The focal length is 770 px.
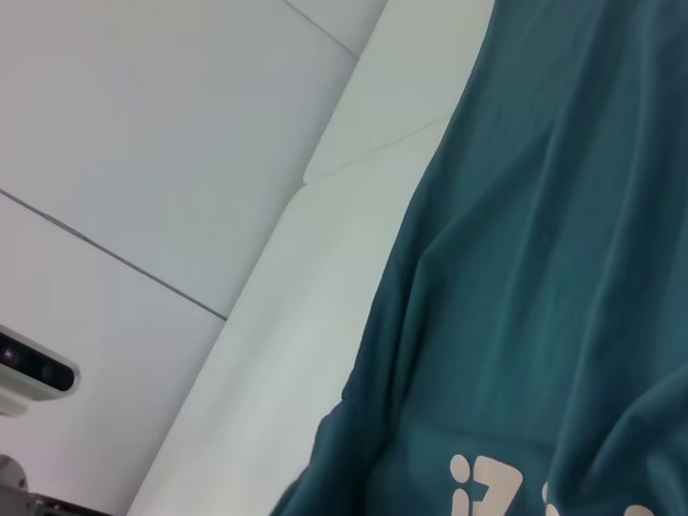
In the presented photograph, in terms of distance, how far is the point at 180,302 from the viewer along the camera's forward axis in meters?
0.933

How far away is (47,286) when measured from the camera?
0.862m

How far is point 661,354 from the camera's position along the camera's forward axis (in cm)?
32.0

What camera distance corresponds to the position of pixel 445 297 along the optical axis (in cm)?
49.9

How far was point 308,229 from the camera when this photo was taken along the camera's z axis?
0.839 metres

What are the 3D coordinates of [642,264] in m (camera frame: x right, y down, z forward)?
(0.135, 0.003, 0.354)

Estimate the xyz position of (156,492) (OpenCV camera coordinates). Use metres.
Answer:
(-0.198, 0.247, 0.815)

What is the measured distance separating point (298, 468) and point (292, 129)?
0.561m

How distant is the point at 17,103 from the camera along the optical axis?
857mm

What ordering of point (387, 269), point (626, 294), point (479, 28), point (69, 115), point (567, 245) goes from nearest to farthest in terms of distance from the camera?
point (626, 294) → point (567, 245) → point (387, 269) → point (479, 28) → point (69, 115)

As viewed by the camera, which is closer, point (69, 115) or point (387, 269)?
point (387, 269)

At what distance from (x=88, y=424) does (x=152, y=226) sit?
0.240m

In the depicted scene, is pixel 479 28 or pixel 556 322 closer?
pixel 556 322

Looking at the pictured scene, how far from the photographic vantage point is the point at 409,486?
40.9 centimetres

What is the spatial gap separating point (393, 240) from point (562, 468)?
13.35 inches

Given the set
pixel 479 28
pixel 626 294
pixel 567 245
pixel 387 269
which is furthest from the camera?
pixel 479 28

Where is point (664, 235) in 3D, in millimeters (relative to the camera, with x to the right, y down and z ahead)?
(146, -10, 358)

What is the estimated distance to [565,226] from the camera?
43.0 cm

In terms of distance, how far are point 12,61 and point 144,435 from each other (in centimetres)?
44.7

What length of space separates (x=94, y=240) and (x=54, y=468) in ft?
0.845

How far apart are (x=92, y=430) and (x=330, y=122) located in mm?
473

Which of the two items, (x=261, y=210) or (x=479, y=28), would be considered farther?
(x=261, y=210)

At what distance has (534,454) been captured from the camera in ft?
1.141
